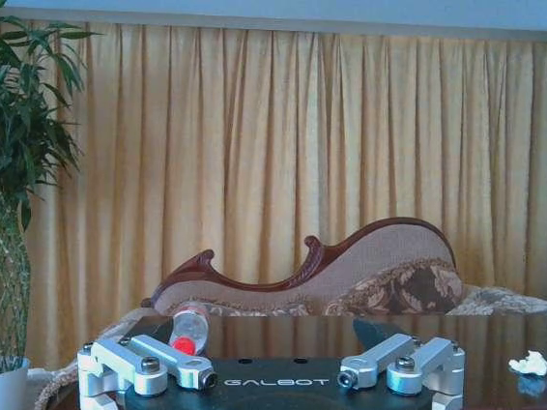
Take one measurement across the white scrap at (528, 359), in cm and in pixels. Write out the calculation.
True size ~ 3.3 cm
Edges: (527, 373), (530, 350)
Size in pixels = sqrt((530 - 527)**2 + (373 - 350)**2) = 23 px
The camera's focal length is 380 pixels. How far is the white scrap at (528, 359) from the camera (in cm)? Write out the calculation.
Depth = focal length * true size / size in pixels = 380 * 3.3 / 23 = 54.5 cm
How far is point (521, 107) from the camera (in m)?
2.709
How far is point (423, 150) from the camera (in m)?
2.664
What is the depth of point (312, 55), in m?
2.561
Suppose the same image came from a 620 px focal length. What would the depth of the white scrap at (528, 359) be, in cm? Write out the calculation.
Depth = focal length * true size / size in pixels = 620 * 3.3 / 23 = 89.0 cm
